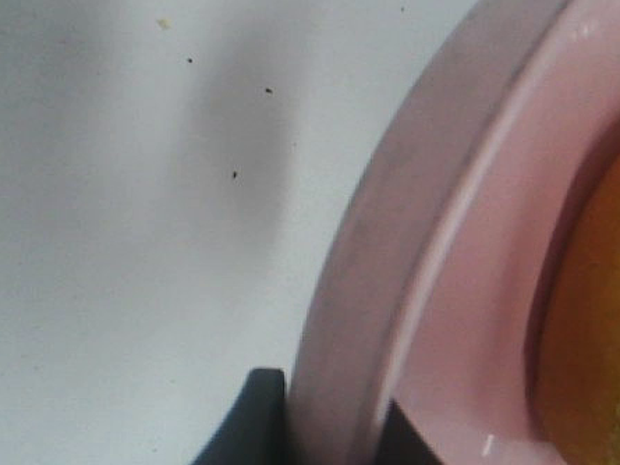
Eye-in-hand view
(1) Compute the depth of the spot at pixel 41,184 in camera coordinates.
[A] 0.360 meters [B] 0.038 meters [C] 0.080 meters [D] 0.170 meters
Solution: D
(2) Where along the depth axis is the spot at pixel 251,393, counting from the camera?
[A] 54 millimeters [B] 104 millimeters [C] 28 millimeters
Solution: B
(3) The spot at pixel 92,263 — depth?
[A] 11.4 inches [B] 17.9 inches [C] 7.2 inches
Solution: C
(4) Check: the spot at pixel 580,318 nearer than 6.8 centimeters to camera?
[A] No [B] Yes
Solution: A
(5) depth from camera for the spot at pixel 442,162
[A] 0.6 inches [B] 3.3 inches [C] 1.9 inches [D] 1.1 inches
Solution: B
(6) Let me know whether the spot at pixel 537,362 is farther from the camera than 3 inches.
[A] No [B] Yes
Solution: B
